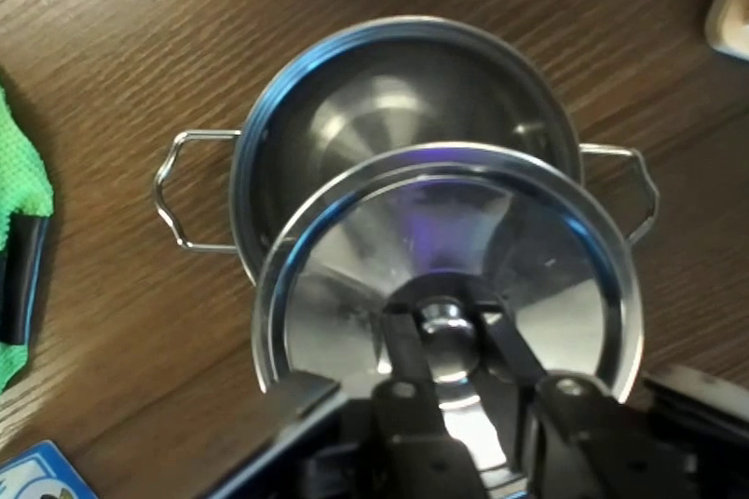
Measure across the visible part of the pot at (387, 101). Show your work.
Real size ≈ 12.9 cm
Edges: (161, 164), (571, 124)
Apparent size = sqrt((571 - 161)^2 + (164 - 124)^2) = 412 px
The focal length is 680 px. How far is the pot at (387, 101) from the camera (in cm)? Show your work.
Depth = focal length * real size / apparent size = 680 * 12.9 / 412 = 21.3 cm
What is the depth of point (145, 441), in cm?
26.5
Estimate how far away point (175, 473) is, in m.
0.103
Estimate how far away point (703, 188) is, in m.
0.226
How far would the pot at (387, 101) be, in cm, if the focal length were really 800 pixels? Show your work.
Depth = focal length * real size / apparent size = 800 * 12.9 / 412 = 25.0 cm
